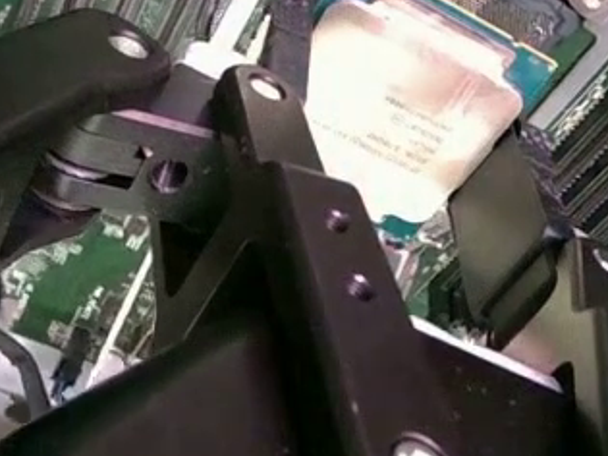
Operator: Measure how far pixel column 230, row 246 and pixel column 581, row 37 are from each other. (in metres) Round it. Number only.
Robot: 0.10
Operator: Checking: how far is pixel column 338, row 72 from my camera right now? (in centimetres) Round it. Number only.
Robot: 14
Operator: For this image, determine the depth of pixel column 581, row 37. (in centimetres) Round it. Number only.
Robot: 16
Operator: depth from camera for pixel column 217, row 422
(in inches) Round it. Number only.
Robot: 3
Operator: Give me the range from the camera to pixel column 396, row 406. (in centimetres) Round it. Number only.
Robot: 7
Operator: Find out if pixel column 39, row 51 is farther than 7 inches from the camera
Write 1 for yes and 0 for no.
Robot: 0
